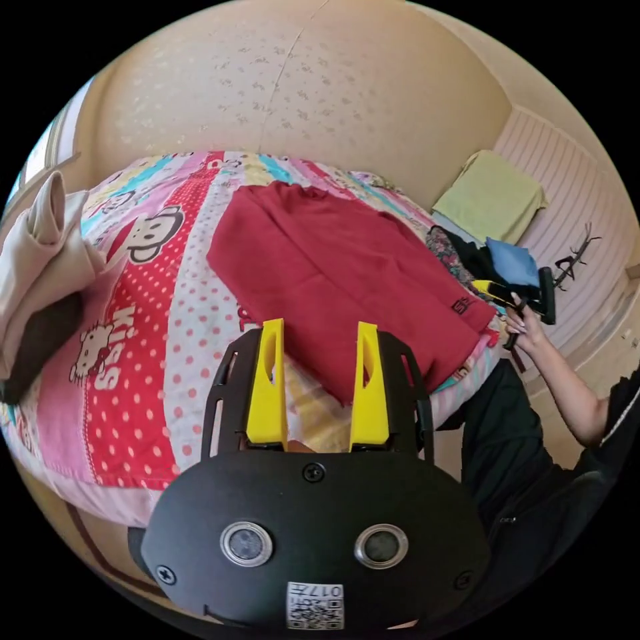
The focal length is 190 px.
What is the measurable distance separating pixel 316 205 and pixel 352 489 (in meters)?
0.62

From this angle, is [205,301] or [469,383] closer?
[205,301]

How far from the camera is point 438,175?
4.800 ft

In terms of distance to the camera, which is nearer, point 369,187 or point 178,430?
point 178,430

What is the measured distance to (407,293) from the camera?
1.016 ft

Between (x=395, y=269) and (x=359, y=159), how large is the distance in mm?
1600

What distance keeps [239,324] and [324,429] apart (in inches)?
5.52

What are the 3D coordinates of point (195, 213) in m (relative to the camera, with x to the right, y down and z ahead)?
(-0.279, -0.252, 0.315)

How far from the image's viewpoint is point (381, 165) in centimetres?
130.8

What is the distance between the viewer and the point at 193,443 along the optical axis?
4.54 inches

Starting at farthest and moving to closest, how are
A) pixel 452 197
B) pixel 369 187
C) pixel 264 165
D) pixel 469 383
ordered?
1. pixel 452 197
2. pixel 369 187
3. pixel 264 165
4. pixel 469 383

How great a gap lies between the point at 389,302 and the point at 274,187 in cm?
46.2

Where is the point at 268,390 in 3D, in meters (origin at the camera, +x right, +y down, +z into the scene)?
(-0.023, 0.027, 0.077)

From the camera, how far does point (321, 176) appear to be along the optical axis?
3.093 ft

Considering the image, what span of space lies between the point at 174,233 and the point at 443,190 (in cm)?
270.4

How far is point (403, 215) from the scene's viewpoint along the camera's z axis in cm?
88.3

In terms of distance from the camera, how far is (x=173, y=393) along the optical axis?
131mm

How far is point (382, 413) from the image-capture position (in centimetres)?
7.0

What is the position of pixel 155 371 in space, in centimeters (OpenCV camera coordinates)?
(-15.9, 4.3, 13.5)

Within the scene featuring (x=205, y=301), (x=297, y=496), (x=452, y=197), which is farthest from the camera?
(x=452, y=197)

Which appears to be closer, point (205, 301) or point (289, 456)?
point (289, 456)

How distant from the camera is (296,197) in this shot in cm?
47.4

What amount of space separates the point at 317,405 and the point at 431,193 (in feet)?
8.45
